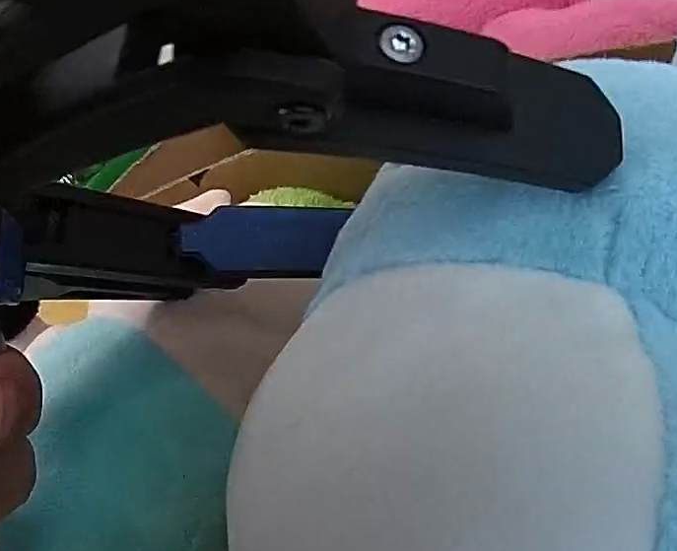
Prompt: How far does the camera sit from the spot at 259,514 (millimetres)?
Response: 87 mm

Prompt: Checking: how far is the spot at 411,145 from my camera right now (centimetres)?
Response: 6.9 cm

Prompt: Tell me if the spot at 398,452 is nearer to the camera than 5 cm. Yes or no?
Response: no

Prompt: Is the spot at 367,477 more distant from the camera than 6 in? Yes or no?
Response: no

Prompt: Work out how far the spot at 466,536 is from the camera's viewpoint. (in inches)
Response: 2.4 in

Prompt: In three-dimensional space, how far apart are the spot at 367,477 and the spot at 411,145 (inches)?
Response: 1.6 in

